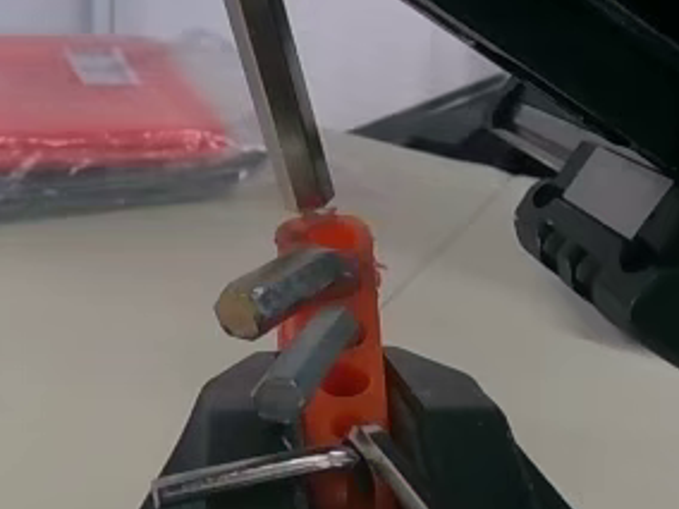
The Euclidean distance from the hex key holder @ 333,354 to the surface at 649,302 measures 1.3 in.
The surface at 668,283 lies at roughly 3.6 in from the camera.
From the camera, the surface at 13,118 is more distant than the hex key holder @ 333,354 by 17.8 in.
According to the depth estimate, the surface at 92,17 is 41.3 in from the camera.
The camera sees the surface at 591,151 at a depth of 4.2 in.
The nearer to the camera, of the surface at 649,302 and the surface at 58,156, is the surface at 649,302.
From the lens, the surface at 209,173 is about 23.2 in away.
